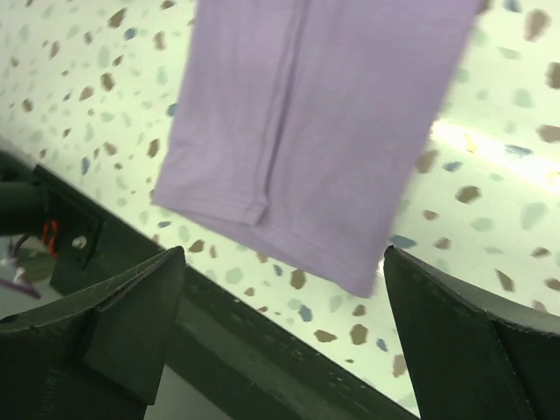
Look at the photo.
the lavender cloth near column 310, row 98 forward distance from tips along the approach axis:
19 centimeters
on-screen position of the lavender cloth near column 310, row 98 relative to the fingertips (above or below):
above
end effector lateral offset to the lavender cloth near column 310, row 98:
2 centimeters right
